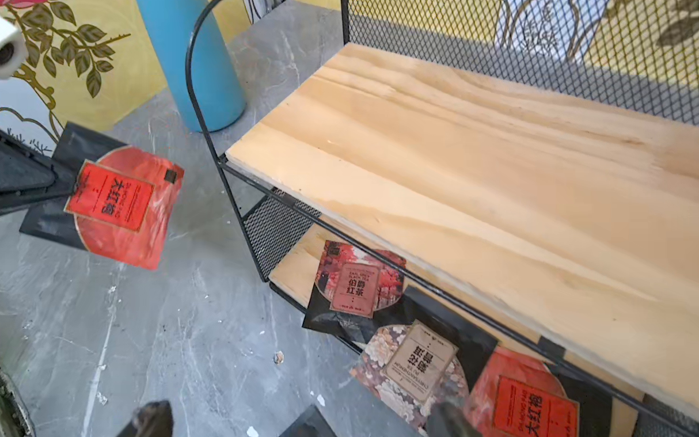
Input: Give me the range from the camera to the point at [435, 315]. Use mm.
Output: 344 mm
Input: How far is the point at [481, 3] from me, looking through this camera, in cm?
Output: 57.6 cm
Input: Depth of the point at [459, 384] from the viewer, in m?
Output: 0.313 m
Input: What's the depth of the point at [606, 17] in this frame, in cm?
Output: 51.8 cm
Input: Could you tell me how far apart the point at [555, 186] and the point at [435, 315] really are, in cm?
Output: 15.5 cm
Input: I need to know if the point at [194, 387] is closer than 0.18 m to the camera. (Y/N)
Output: N
